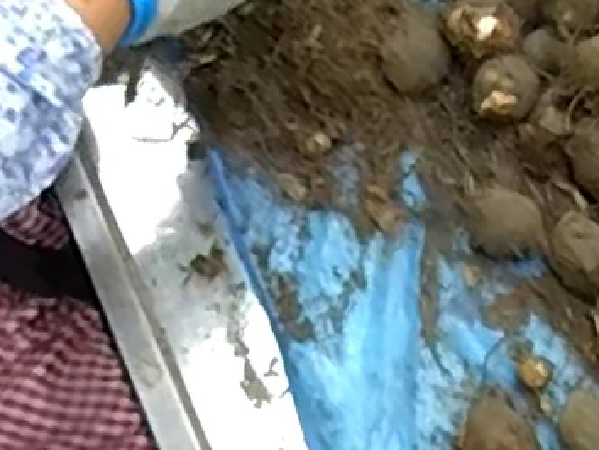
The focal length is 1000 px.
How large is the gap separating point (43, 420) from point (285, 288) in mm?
166

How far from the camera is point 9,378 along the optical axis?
630 mm

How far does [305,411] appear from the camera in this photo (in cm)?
56.5

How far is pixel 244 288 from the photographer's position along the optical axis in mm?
597

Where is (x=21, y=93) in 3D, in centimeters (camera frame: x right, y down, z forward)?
(-11.9, -5.6, 46.9)

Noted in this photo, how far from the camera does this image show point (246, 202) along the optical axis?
0.626m

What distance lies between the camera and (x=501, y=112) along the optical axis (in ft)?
1.970

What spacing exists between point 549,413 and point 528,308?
67 mm

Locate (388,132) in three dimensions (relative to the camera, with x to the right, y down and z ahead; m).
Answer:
(0.056, -0.057, 0.627)

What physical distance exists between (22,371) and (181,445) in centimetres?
14.0

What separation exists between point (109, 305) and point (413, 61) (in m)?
0.231

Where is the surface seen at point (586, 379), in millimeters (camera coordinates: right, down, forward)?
(163, 88, 550)

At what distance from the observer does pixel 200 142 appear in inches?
25.31

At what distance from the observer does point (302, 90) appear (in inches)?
25.01

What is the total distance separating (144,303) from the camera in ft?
1.981

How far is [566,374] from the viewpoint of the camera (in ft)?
1.818
